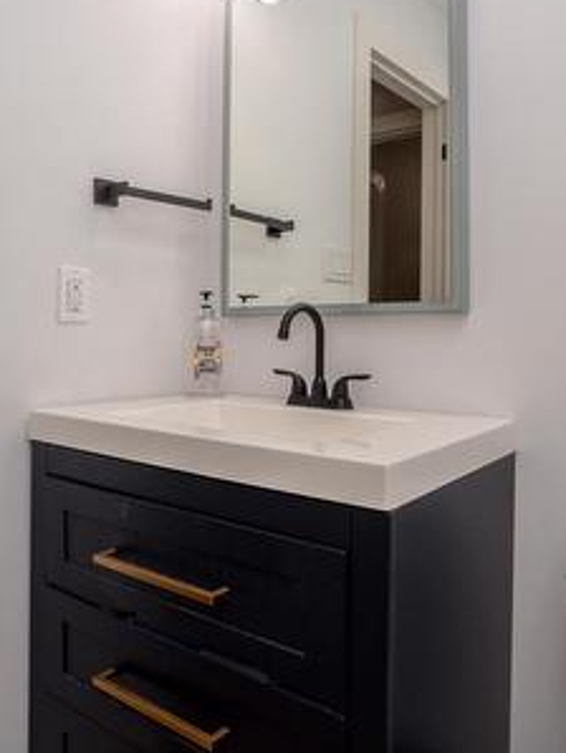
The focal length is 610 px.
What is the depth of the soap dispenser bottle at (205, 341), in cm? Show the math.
Endpoints: (207, 289), (207, 392)
True size ≈ 26.3 cm
Size in pixels = 392 - 289 = 103 px
Distance = focal length · true size / size in pixels = 610 · 26.3 / 103 = 155.8 cm
